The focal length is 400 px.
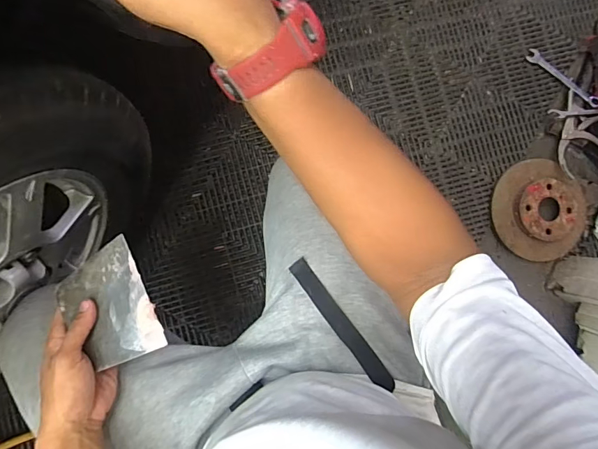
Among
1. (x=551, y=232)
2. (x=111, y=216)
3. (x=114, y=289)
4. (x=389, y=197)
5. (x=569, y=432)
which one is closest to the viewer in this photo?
(x=569, y=432)

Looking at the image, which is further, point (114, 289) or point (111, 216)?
point (111, 216)

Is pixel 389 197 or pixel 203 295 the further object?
pixel 203 295

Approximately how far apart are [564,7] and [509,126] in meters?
0.319

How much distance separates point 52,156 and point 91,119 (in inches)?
2.68

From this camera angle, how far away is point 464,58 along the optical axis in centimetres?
88.4

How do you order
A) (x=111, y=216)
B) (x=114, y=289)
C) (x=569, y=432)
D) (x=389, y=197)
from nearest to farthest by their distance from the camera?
(x=569, y=432), (x=389, y=197), (x=114, y=289), (x=111, y=216)

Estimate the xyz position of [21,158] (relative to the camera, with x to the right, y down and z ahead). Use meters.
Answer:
(-0.299, -0.073, 0.463)

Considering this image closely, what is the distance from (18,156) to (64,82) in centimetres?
9.8

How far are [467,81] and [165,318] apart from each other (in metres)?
0.857

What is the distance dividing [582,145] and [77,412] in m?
1.043

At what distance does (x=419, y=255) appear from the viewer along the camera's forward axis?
0.951 ft

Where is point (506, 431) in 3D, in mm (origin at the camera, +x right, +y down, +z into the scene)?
(122, 120, 232)

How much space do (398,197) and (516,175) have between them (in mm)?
723

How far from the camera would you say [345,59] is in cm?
88.6

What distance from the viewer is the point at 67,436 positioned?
0.446 metres

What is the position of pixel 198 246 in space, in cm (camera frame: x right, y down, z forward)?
(-21.3, 4.5, 90.0)

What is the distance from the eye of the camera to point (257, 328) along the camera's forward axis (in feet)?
1.863

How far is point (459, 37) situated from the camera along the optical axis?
2.891ft

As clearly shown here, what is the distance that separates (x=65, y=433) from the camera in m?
0.445

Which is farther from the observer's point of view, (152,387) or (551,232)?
(551,232)

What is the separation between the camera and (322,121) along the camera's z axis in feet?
0.847

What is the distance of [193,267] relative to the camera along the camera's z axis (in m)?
0.900
